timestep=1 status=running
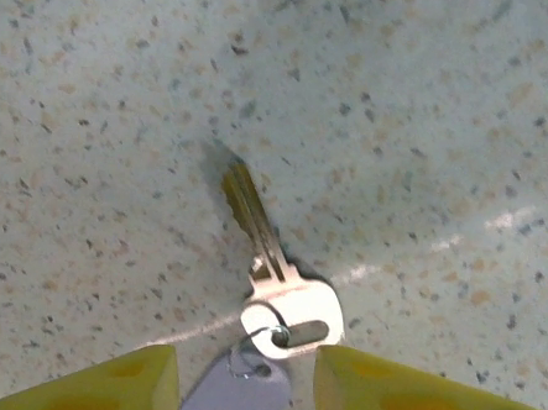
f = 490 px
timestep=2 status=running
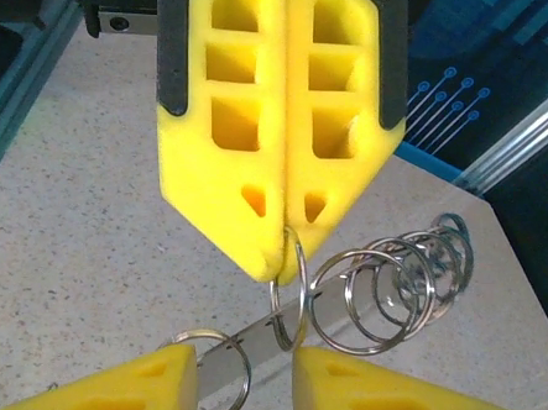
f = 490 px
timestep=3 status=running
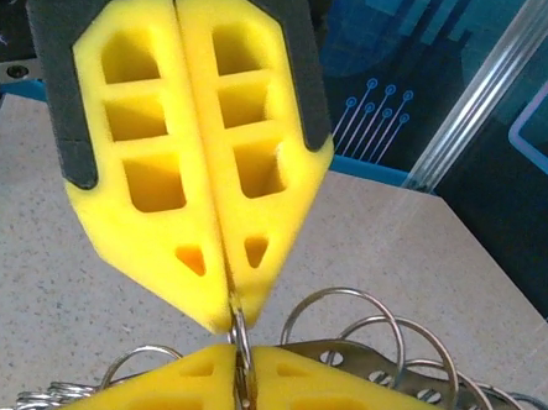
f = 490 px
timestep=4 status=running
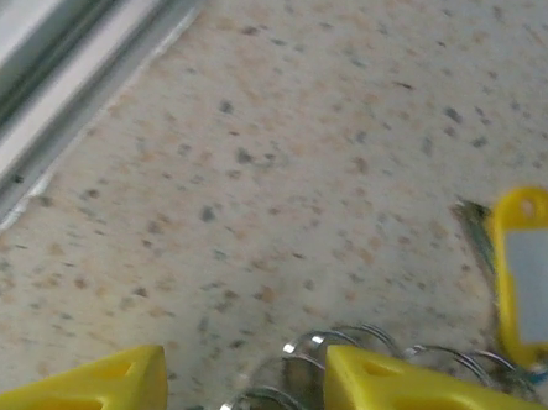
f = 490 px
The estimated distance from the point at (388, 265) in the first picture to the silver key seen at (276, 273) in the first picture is 2.7 centimeters.
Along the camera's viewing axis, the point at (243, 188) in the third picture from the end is 9.3 centimeters out.
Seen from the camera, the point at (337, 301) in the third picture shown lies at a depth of 51.4 centimeters.
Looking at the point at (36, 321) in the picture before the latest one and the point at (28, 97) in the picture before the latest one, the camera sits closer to the point at (36, 321) in the picture before the latest one.
